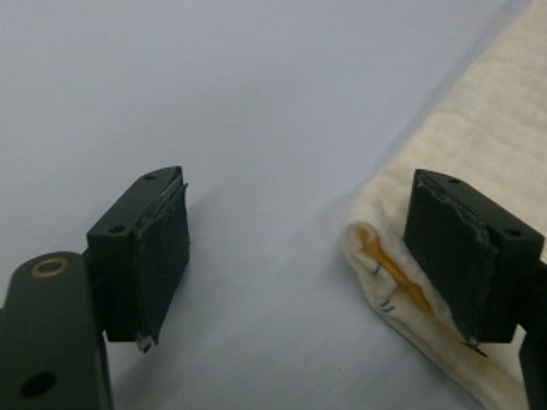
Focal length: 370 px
What's the depth to the towel at pixel column 527, row 154?
A: 6 cm
B: 8 cm
C: 13 cm
D: 19 cm
C
From the camera, how far is the spot at column 399, row 304?
A: 20 cm
B: 9 cm
C: 43 cm
B
Tell me the distance from the camera to the spot at column 194, row 274.
A: 10 cm
B: 7 cm
C: 4 cm
A
how far is it the spot at column 428, row 176 to the towel at pixel column 527, row 154
A: 4 cm
B: 6 cm
B
does the spot at column 399, row 113 sit closer to the lens than the spot at column 428, row 176 does
A: No
B: Yes
A
What's the range from the camera to the spot at column 115, row 164?
A: 18 cm
B: 12 cm
B
Which object lies further away from the lens, the spot at column 489, row 60 or the spot at column 219, row 315?
A: the spot at column 489, row 60
B: the spot at column 219, row 315
A
How distant is the spot at column 115, row 164 from the spot at column 194, row 274?
A: 8 cm
B: 1 cm
C: 3 cm
D: 4 cm
D
